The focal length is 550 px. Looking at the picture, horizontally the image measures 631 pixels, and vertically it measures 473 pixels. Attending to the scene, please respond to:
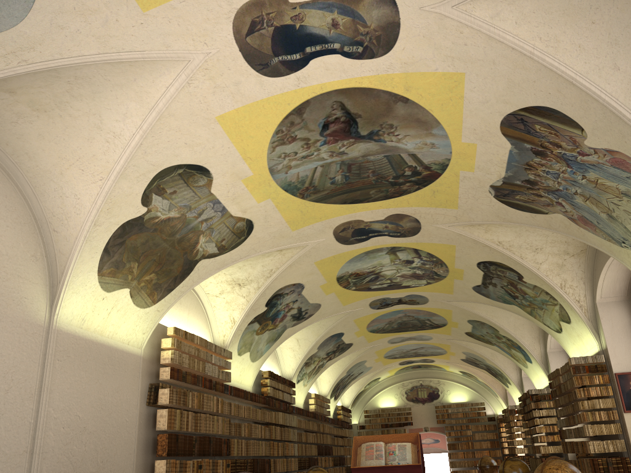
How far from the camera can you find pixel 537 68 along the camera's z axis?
8.10 meters

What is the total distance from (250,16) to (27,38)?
9.50ft

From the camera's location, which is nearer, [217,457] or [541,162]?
[541,162]

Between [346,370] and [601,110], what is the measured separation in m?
25.1

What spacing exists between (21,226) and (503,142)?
8.78m

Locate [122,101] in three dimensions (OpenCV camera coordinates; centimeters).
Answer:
(-303, -229, 860)

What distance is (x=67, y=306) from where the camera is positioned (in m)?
10.1

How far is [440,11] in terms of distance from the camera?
757cm

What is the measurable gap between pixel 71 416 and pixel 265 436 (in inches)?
400

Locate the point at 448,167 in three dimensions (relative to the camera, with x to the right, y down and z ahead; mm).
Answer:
(2830, -1710, 11642)

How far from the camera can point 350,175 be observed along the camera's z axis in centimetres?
1227

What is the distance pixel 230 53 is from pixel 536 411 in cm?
1906

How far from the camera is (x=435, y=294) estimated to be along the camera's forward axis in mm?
21180

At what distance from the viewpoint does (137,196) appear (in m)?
10.2

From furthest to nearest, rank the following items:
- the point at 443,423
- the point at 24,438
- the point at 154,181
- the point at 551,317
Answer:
the point at 443,423 > the point at 551,317 > the point at 154,181 > the point at 24,438

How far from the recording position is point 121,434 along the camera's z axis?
1145cm

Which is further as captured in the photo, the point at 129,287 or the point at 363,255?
the point at 363,255

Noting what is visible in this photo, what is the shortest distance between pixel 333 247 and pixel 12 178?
349 inches

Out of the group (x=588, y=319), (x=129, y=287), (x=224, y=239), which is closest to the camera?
(x=129, y=287)

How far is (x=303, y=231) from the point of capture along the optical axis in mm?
14482

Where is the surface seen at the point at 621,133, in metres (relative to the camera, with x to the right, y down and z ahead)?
(4.71, -1.76, 8.40)

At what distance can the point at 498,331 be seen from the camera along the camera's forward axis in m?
23.1
